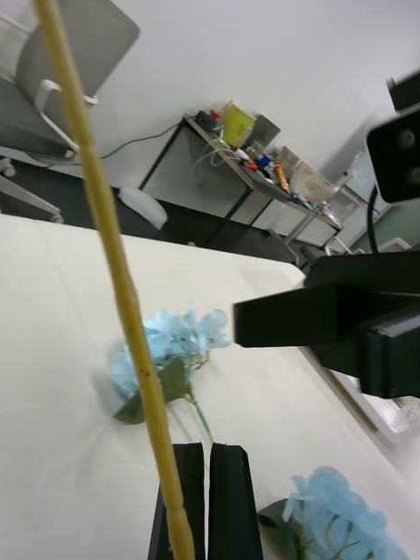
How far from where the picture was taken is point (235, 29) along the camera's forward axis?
2.050 metres

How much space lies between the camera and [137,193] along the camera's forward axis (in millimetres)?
2459

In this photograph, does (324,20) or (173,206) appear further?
(173,206)

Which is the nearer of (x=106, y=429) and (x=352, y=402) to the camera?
(x=106, y=429)

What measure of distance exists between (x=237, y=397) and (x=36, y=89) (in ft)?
5.026

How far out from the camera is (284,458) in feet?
1.549

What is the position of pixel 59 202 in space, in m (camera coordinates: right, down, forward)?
(-0.836, -0.430, 1.924)

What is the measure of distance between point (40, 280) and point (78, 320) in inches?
2.82

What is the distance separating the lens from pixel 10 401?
30.8 cm

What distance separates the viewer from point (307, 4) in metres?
2.185

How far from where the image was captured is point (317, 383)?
0.689m

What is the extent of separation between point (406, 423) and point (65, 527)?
2.193 ft

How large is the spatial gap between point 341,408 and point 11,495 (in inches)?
22.99

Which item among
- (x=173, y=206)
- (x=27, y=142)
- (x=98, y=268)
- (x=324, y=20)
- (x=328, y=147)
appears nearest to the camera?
(x=98, y=268)

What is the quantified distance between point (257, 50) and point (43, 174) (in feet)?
5.106

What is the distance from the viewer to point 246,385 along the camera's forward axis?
53.8 cm

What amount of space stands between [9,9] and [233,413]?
5.962 ft

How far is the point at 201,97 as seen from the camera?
2262 millimetres

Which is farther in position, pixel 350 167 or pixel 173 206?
pixel 350 167

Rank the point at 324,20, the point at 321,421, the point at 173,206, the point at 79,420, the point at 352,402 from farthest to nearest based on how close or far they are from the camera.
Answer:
the point at 173,206 → the point at 324,20 → the point at 352,402 → the point at 321,421 → the point at 79,420

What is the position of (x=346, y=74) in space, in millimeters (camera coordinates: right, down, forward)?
(1094, -1651, 2779)

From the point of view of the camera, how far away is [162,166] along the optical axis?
2546 mm

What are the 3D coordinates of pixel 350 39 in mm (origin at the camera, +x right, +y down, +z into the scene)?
(1031, -1772, 2550)
